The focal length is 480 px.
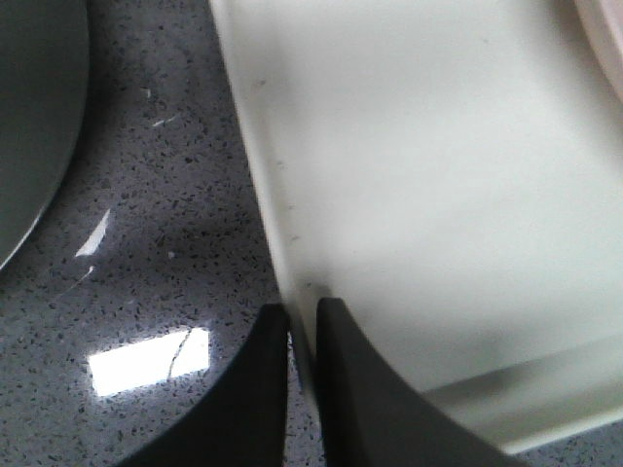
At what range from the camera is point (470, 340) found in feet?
0.441

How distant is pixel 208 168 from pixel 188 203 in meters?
0.018

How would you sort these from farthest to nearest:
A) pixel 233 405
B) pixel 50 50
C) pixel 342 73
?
pixel 50 50 > pixel 342 73 > pixel 233 405

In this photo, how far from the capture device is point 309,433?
217 millimetres

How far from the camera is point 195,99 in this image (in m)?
0.216

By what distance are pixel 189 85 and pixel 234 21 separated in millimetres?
97

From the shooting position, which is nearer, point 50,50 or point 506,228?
point 506,228

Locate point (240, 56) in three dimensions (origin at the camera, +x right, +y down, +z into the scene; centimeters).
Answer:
(-1.6, -4.2, 13.2)

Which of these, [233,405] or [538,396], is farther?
[538,396]

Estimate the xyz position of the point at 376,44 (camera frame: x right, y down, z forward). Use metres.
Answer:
(0.019, -0.043, 0.123)

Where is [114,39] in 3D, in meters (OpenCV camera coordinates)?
(-0.081, -0.076, 0.214)

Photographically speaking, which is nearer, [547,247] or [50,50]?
[547,247]

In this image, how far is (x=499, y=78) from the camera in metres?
0.128

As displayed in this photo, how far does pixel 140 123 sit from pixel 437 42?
136mm

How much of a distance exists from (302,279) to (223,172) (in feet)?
0.341

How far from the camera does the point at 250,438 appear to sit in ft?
0.211

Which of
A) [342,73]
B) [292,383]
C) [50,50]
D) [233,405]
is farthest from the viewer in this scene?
[292,383]

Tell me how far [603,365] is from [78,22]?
210 millimetres

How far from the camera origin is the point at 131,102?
0.213 m

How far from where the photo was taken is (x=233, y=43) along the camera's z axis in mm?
134

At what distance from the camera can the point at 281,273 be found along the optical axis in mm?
124

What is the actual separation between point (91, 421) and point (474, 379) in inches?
6.39

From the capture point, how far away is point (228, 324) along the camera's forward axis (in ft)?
0.705
